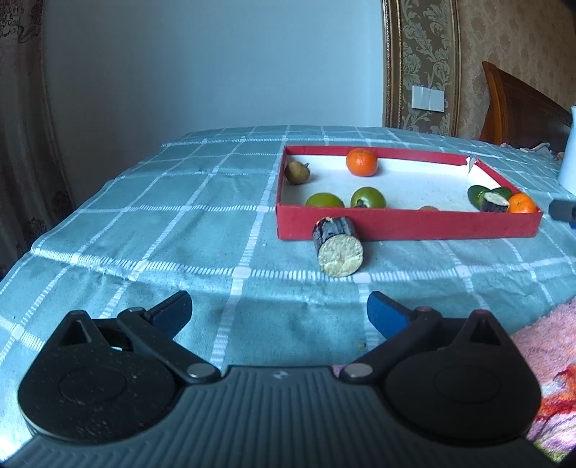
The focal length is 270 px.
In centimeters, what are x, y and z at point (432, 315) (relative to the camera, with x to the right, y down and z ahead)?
(5.8, 3.3, 8.6)

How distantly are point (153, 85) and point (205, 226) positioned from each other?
0.758 metres

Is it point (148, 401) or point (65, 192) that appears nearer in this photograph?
point (148, 401)

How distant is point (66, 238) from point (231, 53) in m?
0.769

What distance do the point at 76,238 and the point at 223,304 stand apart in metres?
0.216

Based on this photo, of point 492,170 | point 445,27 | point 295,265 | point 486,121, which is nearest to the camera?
point 295,265

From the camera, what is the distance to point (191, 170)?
404 millimetres

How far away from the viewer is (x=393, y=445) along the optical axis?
0.035 metres

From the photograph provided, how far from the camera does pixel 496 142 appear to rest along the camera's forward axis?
90.5cm

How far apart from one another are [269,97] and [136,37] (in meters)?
0.527

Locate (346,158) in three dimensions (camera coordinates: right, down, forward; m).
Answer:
(0.090, -0.094, 0.349)

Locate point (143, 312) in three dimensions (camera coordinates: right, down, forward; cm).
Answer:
(-5.6, 3.4, 9.6)

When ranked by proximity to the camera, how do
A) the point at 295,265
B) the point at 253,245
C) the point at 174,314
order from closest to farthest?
the point at 174,314 → the point at 295,265 → the point at 253,245

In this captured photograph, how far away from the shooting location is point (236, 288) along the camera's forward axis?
0.608 ft

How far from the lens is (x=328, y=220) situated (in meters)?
0.200

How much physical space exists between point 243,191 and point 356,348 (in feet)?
0.785

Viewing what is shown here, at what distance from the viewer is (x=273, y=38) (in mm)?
729

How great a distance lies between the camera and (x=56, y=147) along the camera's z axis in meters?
0.703

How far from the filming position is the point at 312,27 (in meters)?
0.721

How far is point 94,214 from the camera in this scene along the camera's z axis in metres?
0.301

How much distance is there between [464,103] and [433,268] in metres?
1.194

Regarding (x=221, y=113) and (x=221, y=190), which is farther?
(x=221, y=113)
